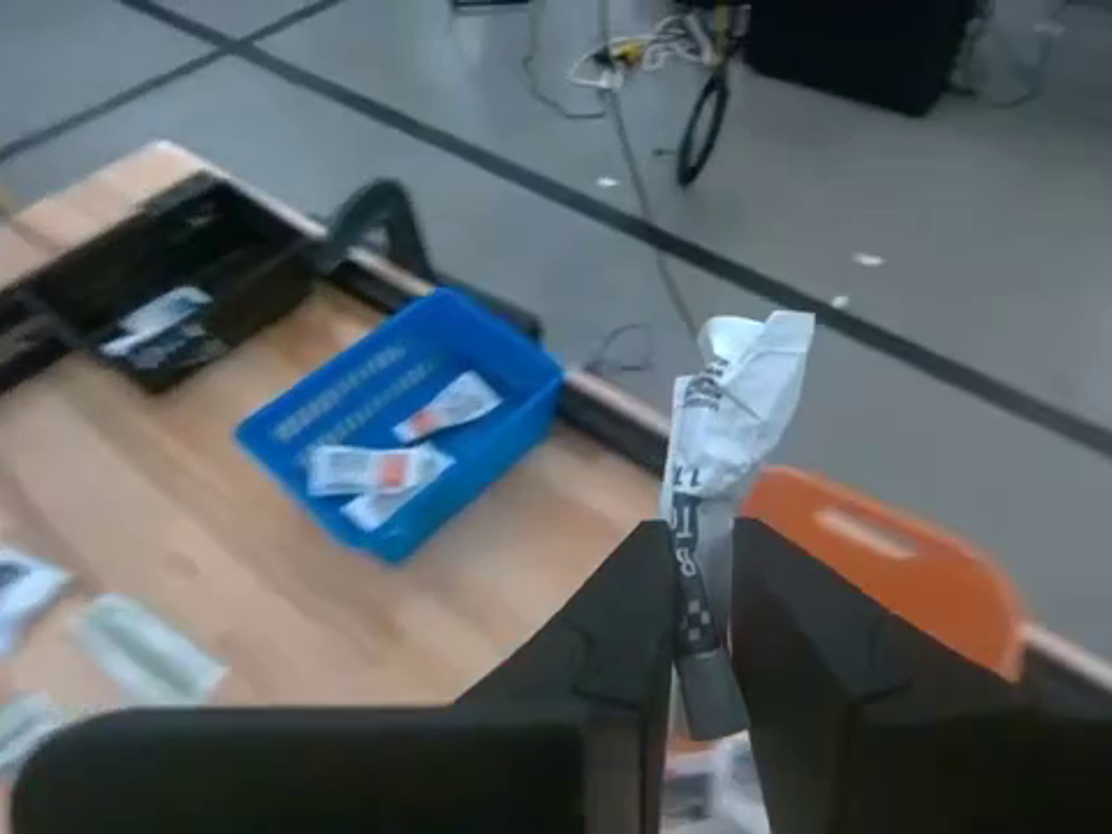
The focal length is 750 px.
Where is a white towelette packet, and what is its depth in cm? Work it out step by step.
Pixel: (735, 401)
Edges: (684, 705), (750, 321)
Size in the image = sqrt((750 - 684)**2 + (705 - 321)**2) = 390 px
True size ~ 5.2 cm
Depth = focal length * true size / size in the image = 750 * 5.2 / 390 = 10.0 cm
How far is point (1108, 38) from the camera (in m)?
2.433
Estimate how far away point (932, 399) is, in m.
1.550
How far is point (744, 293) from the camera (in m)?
1.751
